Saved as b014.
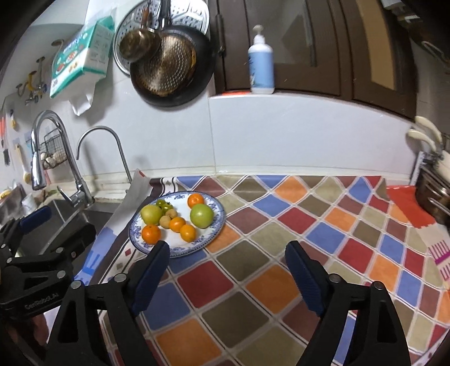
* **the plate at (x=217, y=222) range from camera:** 14 in
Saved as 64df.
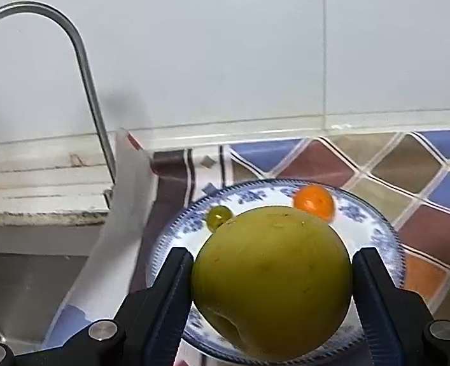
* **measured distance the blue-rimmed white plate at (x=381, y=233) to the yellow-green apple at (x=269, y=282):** 10 in
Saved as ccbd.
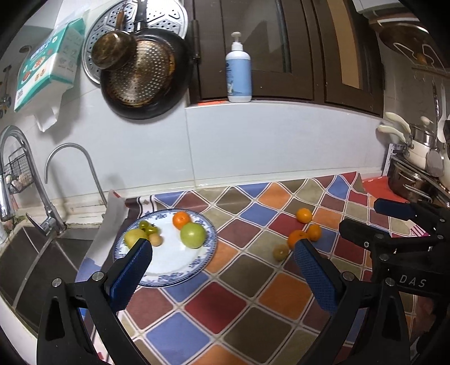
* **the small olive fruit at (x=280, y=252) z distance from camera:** 11 in
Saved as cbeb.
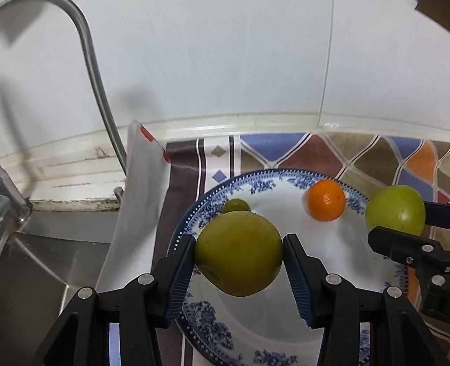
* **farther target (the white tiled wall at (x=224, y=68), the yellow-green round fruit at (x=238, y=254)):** the white tiled wall
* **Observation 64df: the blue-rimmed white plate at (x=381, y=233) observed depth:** 13 in
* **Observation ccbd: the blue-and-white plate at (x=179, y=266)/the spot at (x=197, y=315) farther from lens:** the blue-and-white plate at (x=179, y=266)
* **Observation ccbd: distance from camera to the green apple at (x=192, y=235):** 12 in
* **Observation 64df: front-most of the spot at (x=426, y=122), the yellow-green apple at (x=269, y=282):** the yellow-green apple at (x=269, y=282)
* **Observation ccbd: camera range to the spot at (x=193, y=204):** 17 in
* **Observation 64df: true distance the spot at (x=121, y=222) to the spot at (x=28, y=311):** 5 in
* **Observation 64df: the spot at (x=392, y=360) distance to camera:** 3 in
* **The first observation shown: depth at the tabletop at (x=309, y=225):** 13 in
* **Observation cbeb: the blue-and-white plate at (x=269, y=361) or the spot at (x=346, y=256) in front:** the blue-and-white plate at (x=269, y=361)
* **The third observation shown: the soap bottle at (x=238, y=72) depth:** 13 in
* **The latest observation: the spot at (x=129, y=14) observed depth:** 6 in
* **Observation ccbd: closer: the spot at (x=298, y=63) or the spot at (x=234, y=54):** the spot at (x=234, y=54)
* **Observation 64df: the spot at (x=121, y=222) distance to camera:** 14 in
